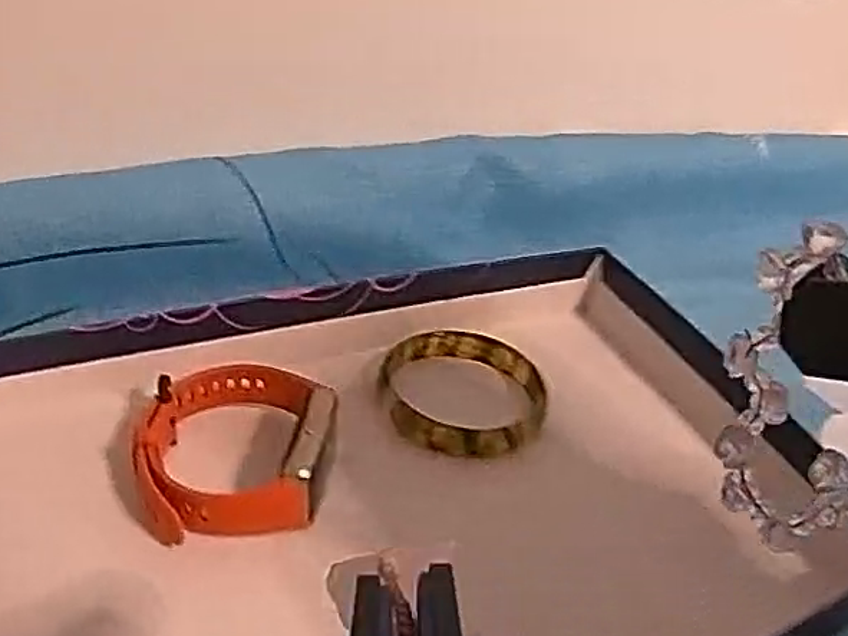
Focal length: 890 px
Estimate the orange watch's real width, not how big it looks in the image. The orange watch is approximately 5.9 centimeters in width.
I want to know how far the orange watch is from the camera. The distance between the camera and the orange watch comes out to 25.1 centimeters.
